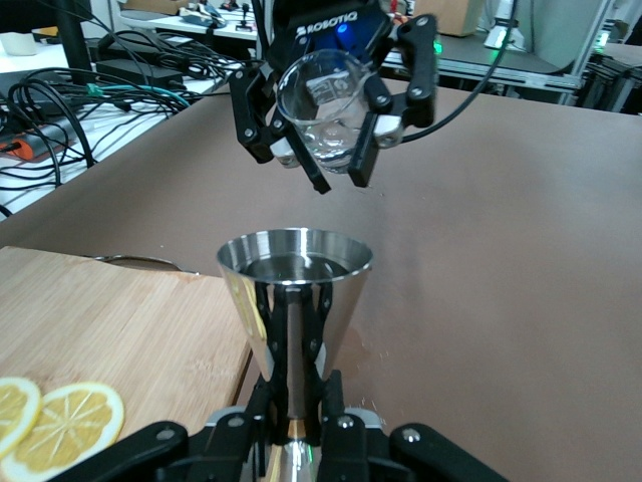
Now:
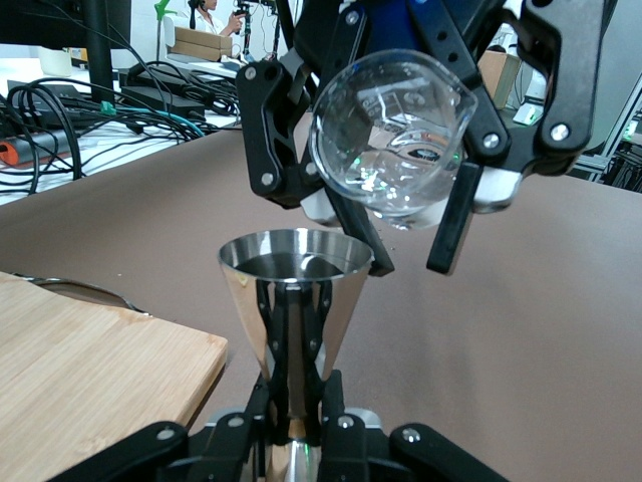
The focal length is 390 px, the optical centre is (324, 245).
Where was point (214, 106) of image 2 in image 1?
[190, 72]
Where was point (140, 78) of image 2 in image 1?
[112, 50]
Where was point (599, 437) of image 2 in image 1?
[550, 320]
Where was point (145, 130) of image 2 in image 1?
[133, 106]
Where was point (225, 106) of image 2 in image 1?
[200, 70]
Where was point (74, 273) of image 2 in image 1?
[126, 250]
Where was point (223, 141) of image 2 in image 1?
[209, 109]
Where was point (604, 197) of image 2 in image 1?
[568, 120]
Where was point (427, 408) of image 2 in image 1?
[423, 316]
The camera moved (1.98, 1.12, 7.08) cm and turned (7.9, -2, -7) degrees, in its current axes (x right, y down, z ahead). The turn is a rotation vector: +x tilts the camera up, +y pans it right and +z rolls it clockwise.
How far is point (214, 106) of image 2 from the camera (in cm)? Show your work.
Same point in image 1: (190, 72)
Lens distortion: small
Corrected for the turn = (190, 72) rotated by (-7.9, 2, 7) degrees = (229, 121)
Disparity in x = 229 - 214 = 15 px
Pixels from centre = 229 - 324 = -95 px
Depth = (focal length · move right - pixels from centre · move ahead) / disparity = (390 · 1.98 - (-95) · 7.08) / 15 = (772.2 - (-672.6)) / 15 = 1444.8 / 15 = 96.3 cm
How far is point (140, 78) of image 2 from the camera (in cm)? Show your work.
Same point in image 1: (112, 50)
Lens distortion: small
Corrected for the turn = (112, 50) rotated by (-7.9, 2, 7) degrees = (161, 95)
Disparity in x = 161 - 140 = 21 px
Pixels from centre = 161 - 324 = -163 px
Depth = (focal length · move right - pixels from centre · move ahead) / disparity = (390 · 1.98 - (-163) · 7.08) / 21 = (772.2 - (-1154.04)) / 21 = 1926.24 / 21 = 91.7 cm
